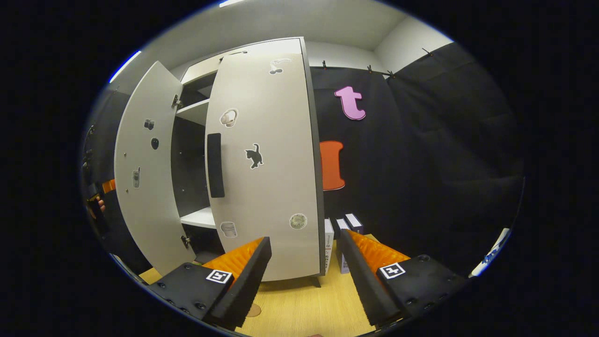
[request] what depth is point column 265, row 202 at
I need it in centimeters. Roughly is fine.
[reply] 33 cm
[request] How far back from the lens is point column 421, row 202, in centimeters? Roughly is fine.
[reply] 72 cm
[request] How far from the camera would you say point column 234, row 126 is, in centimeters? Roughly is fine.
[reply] 31 cm
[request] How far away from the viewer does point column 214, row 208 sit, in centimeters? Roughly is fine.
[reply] 30 cm
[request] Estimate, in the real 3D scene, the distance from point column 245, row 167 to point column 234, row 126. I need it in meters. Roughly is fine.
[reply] 0.11 m
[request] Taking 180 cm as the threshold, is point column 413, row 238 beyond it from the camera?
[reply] Nope
